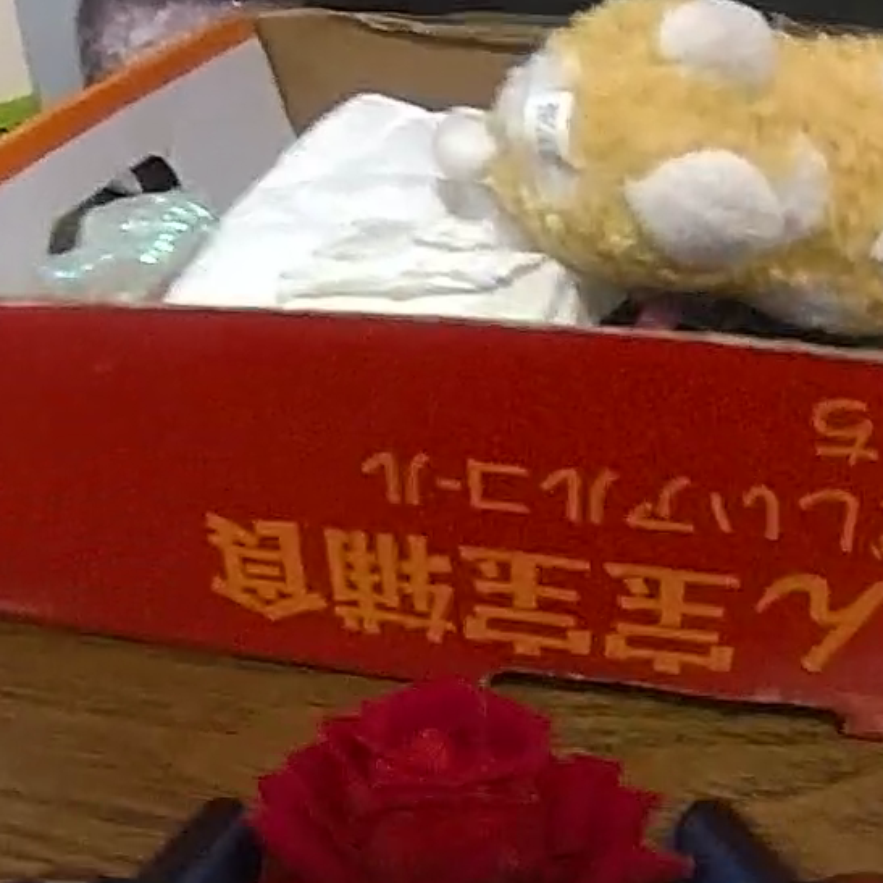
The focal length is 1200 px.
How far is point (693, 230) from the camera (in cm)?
18.4
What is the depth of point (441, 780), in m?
0.135
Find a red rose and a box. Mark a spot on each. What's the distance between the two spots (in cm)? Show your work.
Red rose: pixel (459, 841), depth ≈ 12.8 cm
Box: pixel (628, 543), depth ≈ 17.1 cm
Gap across the image ≈ 4.0 cm
Depth gap = 17.1 − 12.8 = 4.3 cm
Distance = √(gap across the image² + depth gap²) = √(4.0² + 4.3²) = 5.9 cm
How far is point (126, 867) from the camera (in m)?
0.174
